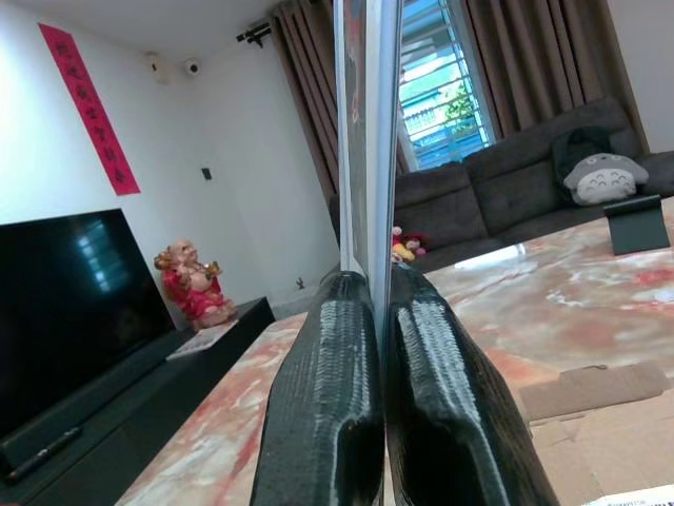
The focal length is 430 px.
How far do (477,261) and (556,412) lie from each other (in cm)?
52.9

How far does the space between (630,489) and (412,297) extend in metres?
0.26

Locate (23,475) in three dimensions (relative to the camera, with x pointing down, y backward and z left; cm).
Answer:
(54.3, -104.9, 77.6)

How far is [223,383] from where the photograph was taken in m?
0.71

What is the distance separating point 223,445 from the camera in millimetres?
508

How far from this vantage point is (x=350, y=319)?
6.9 cm

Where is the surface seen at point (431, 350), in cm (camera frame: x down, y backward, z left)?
(1.4, -6.3, -1.3)

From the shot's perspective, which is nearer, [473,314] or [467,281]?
[473,314]

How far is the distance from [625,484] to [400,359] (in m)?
0.27

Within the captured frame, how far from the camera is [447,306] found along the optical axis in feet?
0.24

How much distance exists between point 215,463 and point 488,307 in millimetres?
407

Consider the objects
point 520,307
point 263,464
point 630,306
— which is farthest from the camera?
point 520,307

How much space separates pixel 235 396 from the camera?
64.0 centimetres

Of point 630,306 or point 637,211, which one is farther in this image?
point 637,211

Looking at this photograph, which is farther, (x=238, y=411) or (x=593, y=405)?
(x=238, y=411)

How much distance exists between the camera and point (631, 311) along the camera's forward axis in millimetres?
455

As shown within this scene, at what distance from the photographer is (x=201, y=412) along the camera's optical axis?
62.9cm

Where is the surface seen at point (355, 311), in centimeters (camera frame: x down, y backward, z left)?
(0.9, -7.0, -0.2)

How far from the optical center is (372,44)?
75mm

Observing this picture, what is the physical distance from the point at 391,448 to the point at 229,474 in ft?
1.44

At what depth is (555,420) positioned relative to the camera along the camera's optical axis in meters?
0.33

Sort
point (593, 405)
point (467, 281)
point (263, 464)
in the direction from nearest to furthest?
point (263, 464), point (593, 405), point (467, 281)

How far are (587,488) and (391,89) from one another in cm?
28.5
